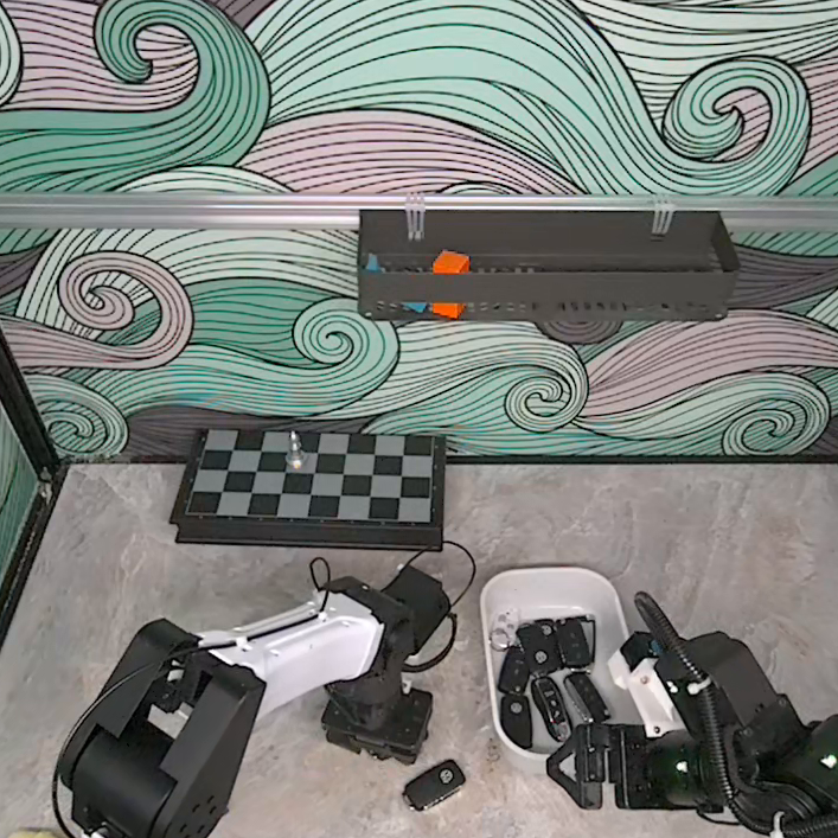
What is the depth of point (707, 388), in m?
1.19
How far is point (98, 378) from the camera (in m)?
1.17
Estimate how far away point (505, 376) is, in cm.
118.0
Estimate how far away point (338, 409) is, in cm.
120.7
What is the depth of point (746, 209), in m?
0.97
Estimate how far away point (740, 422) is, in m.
1.24
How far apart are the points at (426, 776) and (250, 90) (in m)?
0.74
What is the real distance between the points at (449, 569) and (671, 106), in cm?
58.5
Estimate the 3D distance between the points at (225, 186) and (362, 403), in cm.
34.3
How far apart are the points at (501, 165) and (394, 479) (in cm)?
41.5
